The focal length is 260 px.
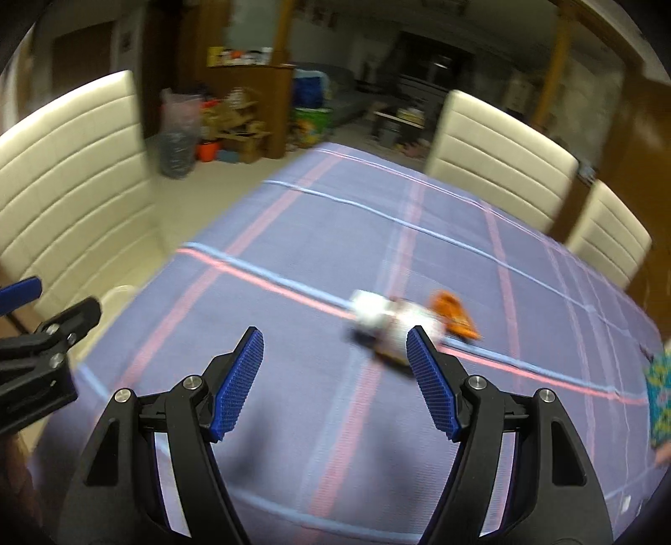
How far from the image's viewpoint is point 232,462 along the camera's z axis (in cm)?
12.1

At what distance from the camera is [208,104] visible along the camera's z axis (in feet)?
5.647

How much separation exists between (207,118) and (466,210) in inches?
86.44

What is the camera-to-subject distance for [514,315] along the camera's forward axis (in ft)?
0.829

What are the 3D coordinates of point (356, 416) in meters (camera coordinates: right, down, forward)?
(0.015, 0.103, 0.159)

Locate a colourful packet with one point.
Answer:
[658,402]

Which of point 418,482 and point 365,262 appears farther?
point 365,262

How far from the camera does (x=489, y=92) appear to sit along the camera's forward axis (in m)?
3.711

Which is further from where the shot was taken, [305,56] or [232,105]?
[305,56]

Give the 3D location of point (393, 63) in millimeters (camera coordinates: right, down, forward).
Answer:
(1285, -4518, 4253)

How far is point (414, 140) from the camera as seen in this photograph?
9.603 ft

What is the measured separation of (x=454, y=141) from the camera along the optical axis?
1.727 ft

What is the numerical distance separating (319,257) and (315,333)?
0.287 ft

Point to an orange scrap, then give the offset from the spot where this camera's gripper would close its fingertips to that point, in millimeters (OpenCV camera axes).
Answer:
[454,312], offset (112, 4, 95)

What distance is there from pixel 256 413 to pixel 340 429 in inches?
2.26

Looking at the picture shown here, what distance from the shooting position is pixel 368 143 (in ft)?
9.466

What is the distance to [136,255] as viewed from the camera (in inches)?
19.09

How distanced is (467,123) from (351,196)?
16.04 inches

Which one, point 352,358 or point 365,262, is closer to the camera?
point 352,358
